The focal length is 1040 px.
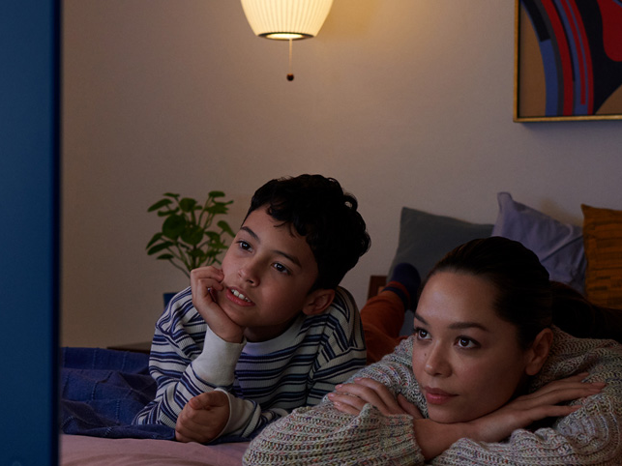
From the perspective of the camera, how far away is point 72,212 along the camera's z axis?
4165 millimetres

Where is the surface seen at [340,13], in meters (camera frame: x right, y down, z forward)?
(0.10, -0.76, 3.63)

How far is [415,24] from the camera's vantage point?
3511mm

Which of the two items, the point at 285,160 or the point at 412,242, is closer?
the point at 412,242

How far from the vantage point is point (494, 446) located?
4.32 feet

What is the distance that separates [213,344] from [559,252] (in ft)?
5.10

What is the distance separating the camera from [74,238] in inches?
164

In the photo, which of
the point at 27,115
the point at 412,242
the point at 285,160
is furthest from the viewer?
the point at 285,160

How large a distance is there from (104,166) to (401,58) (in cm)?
129

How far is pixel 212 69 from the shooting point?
3.86 m

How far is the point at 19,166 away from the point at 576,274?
2472 millimetres

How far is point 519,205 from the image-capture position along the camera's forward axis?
3.13 m

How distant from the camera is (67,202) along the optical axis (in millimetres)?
4281

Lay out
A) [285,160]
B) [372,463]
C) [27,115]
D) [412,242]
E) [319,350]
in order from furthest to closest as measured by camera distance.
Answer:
[285,160] > [412,242] > [319,350] > [372,463] > [27,115]

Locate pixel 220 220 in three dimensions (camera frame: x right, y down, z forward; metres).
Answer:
(-0.32, -0.04, 3.70)

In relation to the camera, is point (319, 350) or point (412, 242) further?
point (412, 242)

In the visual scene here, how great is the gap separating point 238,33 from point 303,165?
0.55 m

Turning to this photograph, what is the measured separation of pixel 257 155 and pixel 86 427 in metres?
2.21

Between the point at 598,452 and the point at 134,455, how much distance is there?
0.59 metres

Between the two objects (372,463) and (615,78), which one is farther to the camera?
(615,78)

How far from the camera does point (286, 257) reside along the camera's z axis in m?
1.70

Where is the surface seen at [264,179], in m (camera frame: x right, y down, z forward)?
(-0.17, -0.19, 3.77)

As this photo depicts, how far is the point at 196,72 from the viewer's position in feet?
12.8
